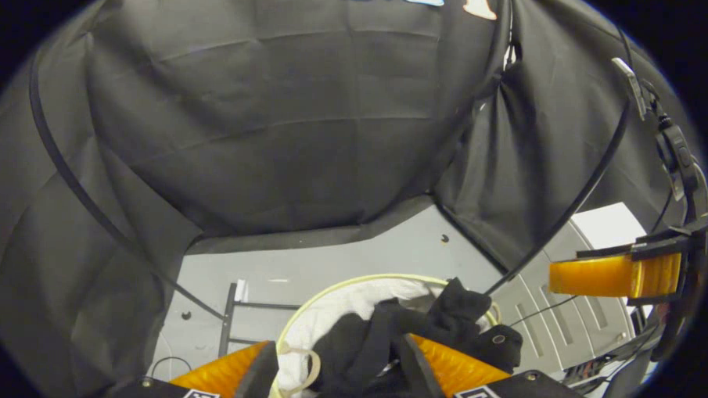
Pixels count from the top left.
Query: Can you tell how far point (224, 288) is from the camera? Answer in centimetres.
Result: Estimated at 87.3 cm.
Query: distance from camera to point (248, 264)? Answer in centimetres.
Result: Its depth is about 98.0 cm.
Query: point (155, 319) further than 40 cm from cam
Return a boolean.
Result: true
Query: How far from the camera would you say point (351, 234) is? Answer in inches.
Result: It's about 44.7 in away.
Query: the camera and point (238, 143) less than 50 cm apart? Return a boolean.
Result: false
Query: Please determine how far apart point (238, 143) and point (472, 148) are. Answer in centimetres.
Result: About 107.7 cm.
